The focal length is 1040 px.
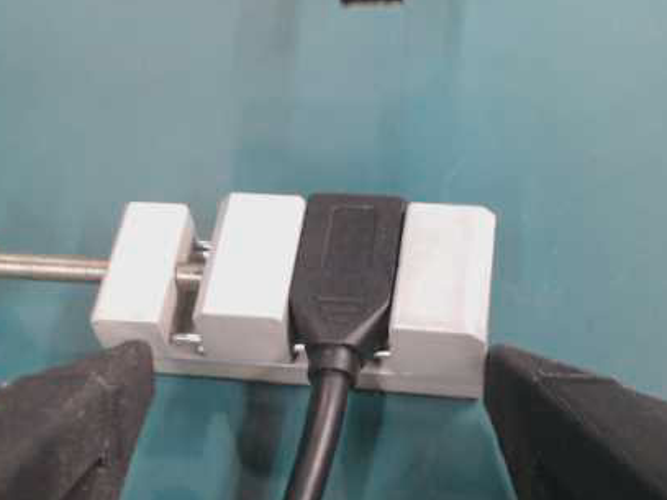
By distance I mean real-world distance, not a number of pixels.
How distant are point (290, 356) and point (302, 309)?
0.46 inches

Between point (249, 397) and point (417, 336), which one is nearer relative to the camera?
point (417, 336)

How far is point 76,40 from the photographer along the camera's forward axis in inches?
9.43

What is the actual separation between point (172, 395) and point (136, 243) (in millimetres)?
28

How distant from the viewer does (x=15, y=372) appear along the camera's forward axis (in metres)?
0.190

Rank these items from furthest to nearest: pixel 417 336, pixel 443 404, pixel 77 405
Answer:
pixel 443 404, pixel 417 336, pixel 77 405

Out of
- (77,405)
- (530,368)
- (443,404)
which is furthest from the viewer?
(443,404)

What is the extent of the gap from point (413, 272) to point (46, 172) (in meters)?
0.093

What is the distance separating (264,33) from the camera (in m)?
0.235

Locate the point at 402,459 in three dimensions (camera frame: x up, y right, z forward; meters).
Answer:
(-0.035, 0.011, 0.173)

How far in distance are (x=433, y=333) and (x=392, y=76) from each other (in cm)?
8.4

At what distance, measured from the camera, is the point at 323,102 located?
0.221 m

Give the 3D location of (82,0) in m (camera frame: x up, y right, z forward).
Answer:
(0.059, -0.059, 0.247)

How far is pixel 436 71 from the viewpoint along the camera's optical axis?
22.3cm

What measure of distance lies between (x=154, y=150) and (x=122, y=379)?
3.70 inches

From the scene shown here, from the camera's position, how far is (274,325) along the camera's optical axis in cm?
16.2

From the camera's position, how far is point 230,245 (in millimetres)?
171

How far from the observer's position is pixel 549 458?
0.123 meters

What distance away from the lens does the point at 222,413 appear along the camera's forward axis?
181 millimetres

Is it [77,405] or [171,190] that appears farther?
[171,190]

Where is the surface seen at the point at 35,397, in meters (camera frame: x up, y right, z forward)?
(-0.016, -0.032, 0.111)

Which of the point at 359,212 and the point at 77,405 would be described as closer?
the point at 77,405

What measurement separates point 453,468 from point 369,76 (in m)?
0.091
